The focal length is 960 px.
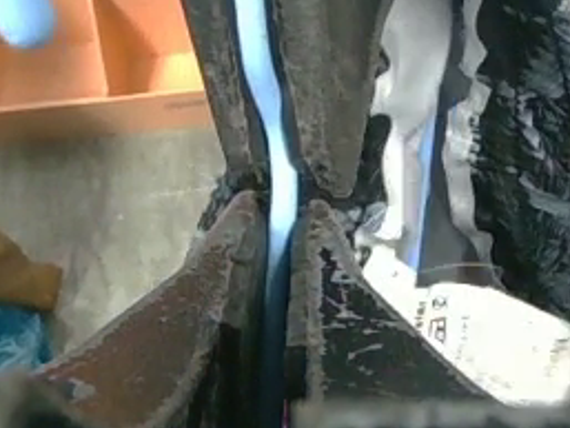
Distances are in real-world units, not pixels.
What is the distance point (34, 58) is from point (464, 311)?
0.481m

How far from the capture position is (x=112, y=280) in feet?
1.992

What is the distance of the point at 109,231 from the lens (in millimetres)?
622

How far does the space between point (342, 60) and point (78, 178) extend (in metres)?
0.535

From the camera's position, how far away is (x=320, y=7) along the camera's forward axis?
12.1cm

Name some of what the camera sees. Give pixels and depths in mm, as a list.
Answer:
- shorts (546,123): 264 mm

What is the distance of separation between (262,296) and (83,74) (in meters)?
0.551

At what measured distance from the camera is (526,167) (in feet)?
0.886

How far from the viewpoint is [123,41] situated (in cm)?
63.6

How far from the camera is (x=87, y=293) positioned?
0.606 m

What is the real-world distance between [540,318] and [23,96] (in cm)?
47.5

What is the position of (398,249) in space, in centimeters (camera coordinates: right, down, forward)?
(2.8, 0.8, 23.5)

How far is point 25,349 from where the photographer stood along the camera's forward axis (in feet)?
1.853

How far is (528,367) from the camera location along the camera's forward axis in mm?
233

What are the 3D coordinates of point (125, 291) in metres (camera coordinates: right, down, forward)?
(-0.099, 0.047, 0.614)

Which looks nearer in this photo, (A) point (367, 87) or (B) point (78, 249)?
(A) point (367, 87)
